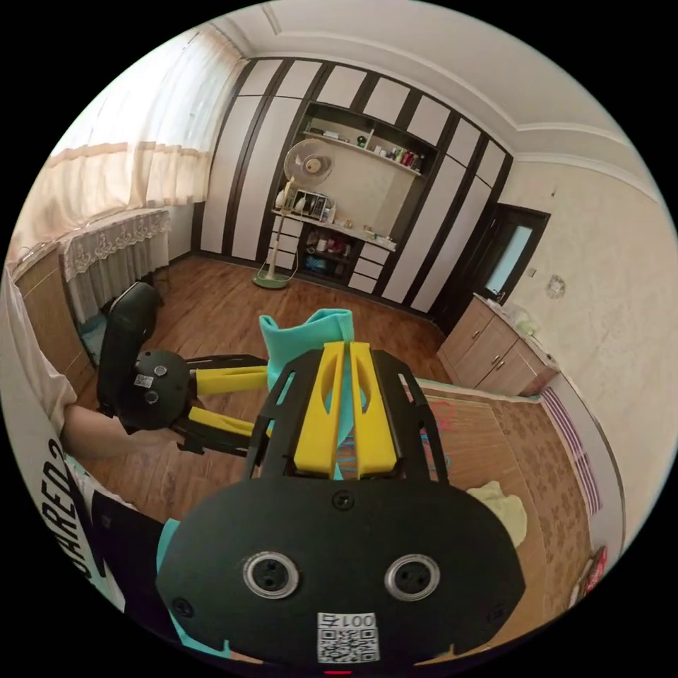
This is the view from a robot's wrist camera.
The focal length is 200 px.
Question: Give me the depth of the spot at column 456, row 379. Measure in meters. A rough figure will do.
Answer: The spot at column 456, row 379 sits about 1.9 m away.

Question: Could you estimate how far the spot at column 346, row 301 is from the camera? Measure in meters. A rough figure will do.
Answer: Its depth is about 2.6 m.

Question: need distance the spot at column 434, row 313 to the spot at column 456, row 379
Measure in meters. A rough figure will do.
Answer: roughly 1.4 m

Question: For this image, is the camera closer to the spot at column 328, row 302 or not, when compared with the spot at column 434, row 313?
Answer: Yes

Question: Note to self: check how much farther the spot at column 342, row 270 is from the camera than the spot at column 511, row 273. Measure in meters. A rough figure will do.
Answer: By about 0.9 m.

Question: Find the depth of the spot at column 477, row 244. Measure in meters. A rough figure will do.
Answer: Roughly 2.2 m.

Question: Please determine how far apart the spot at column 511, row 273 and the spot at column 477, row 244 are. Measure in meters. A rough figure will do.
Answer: Looks like 0.7 m.

